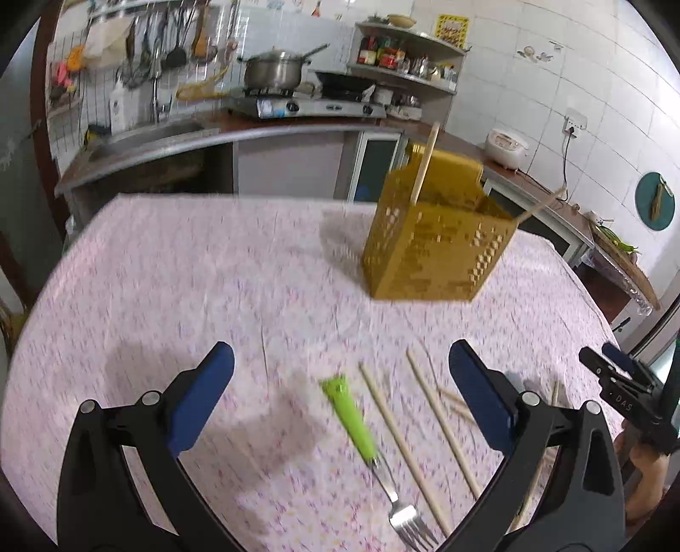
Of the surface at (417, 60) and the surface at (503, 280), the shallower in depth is the surface at (503, 280).
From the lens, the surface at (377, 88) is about 1.460 metres away.
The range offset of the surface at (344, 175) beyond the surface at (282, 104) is 0.424 metres.
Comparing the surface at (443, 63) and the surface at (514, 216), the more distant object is the surface at (443, 63).
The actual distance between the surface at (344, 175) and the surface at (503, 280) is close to 1.010 metres.
